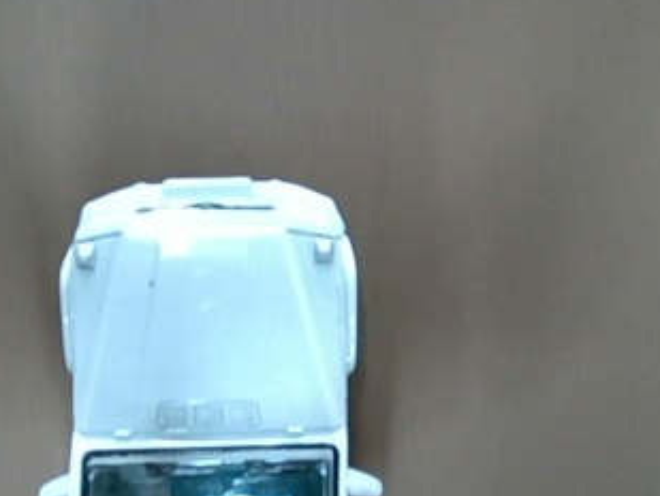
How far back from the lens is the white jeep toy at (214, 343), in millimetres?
139
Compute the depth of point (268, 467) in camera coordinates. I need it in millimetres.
139
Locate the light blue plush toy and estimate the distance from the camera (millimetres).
No light blue plush toy in this image.
